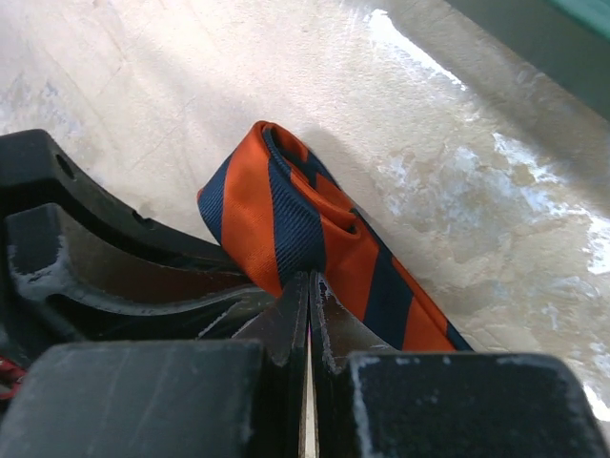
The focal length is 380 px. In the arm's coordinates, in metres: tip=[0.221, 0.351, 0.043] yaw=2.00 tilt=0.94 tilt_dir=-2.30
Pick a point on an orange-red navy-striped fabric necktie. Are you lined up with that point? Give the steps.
Orange-red navy-striped fabric necktie: pixel (274, 207)
Spot straight below the gripper: (340, 270)
Gap right in the picture ~ -0.007 m
Gap up in the picture ~ 0.027 m
Picture right, in the arm's axes = (cos(yaw), sin(yaw)) = (cos(2.00), sin(2.00)) = (-0.416, 0.909)
Picture up, in the arm's axes = (-sin(yaw), cos(yaw)) = (-0.909, -0.416)
Move = gap right * picture right + gap up * picture up = -0.007 * (-0.416, 0.909) + 0.027 * (-0.909, -0.416) = (-0.022, -0.018) m
Target = tip + move = (0.221, 0.351) + (-0.022, -0.018) = (0.199, 0.333) m
Length of the move = sqrt((-0.022)**2 + (-0.018)**2) = 0.028 m
Lined up (within 0.02 m)? 0.028 >= 0.02, so no
